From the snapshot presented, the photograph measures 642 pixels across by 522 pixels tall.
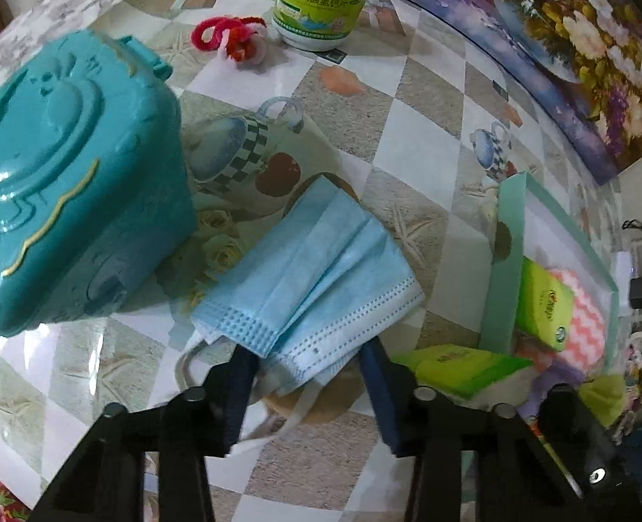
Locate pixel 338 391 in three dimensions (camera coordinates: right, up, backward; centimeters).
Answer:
(0.8, -6.0, -12.0)

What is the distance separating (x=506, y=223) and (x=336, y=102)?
0.467 feet

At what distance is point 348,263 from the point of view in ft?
0.375

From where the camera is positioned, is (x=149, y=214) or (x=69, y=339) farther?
(x=69, y=339)

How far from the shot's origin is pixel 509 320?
5.47 inches

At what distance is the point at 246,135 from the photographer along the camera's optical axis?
140 mm

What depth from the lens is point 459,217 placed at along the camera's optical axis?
173 mm

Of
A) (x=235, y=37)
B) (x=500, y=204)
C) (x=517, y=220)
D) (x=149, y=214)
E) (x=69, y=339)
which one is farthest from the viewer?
(x=500, y=204)

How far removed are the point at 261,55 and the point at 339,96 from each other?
5.7cm

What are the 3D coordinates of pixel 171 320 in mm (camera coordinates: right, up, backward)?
(-70, -27, -117)

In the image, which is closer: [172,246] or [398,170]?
[172,246]

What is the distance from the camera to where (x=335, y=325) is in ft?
0.354

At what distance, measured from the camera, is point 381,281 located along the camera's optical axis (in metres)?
0.117

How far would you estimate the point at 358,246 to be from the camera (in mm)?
117

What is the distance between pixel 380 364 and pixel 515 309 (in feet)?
0.341

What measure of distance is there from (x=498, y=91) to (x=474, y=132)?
111 millimetres

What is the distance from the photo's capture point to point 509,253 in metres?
0.157
